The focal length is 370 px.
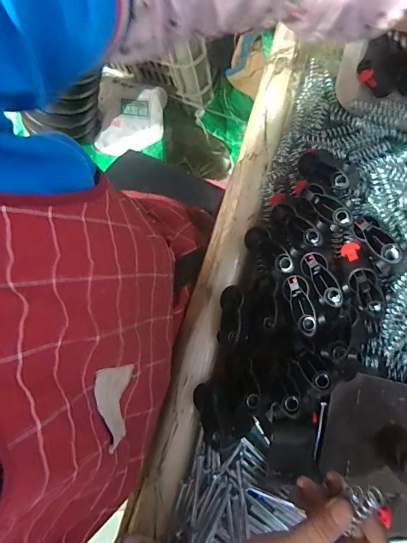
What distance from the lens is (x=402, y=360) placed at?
37.1cm

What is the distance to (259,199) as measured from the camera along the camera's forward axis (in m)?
0.420

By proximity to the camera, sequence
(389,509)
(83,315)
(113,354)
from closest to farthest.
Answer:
1. (83,315)
2. (113,354)
3. (389,509)

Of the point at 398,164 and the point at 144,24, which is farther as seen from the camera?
the point at 398,164

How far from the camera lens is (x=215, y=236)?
0.445 m

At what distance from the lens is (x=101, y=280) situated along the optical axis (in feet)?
0.944

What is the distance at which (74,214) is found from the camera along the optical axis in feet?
0.880

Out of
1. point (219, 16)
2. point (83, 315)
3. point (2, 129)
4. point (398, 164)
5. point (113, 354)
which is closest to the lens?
point (2, 129)

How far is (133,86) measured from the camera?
0.803 meters

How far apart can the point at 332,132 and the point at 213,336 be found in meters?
0.287

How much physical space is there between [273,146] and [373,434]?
339mm

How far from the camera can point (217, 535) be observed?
0.378 m

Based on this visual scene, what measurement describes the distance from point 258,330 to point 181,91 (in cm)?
63.8

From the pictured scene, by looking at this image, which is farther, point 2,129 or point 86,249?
point 86,249

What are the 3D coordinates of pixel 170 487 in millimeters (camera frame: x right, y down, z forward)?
(-26, 214, 395)

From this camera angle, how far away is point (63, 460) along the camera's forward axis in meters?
0.247

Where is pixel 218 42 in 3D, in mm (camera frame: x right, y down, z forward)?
(40, -486, 774)

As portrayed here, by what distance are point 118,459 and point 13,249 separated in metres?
0.195

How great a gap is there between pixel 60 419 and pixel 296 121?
1.300ft

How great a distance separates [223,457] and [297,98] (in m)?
0.431

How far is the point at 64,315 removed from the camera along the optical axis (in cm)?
25.5

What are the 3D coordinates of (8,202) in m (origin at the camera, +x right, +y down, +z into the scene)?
(-0.099, -0.038, 0.220)
